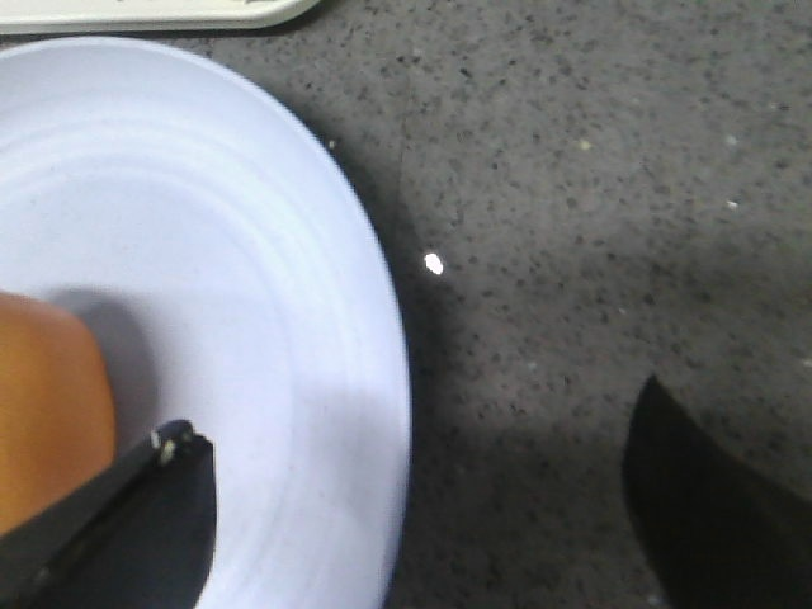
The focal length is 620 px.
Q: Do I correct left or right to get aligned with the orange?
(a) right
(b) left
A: (b) left
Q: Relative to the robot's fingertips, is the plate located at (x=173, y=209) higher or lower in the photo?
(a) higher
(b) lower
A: (a) higher
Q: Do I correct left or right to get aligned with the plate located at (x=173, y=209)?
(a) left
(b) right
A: (a) left
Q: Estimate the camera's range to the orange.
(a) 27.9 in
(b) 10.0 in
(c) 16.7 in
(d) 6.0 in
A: (d) 6.0 in
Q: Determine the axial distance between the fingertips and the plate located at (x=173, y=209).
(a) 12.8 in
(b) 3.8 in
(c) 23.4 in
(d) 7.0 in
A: (b) 3.8 in
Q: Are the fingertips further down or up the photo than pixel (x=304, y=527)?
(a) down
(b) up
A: (b) up
